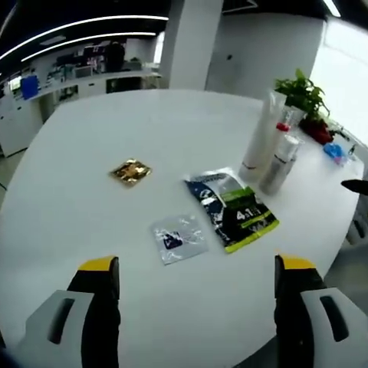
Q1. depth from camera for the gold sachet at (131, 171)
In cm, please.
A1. Around 29.9 cm

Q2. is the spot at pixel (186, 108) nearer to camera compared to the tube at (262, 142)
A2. No

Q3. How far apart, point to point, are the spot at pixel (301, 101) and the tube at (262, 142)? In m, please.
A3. Around 0.755 m

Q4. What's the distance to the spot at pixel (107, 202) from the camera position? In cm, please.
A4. Around 24.0 cm

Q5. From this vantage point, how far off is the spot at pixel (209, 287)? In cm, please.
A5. Around 16.4 cm

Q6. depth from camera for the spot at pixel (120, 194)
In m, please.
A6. Around 0.254 m

